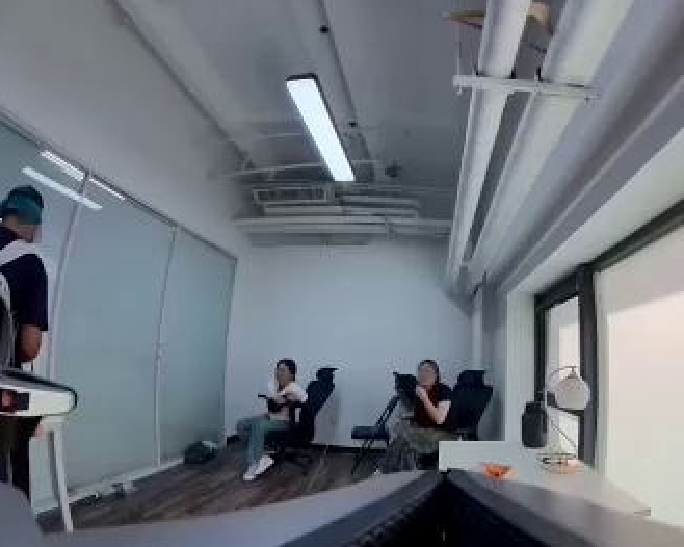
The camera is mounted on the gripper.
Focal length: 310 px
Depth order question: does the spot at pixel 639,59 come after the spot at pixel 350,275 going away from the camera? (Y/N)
N.
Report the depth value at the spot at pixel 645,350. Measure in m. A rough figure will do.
Approx. 0.9 metres.
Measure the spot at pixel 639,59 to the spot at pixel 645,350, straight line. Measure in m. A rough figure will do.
Approx. 1.2 metres.
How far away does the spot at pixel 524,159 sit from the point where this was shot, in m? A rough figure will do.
Approx. 1.1 metres.
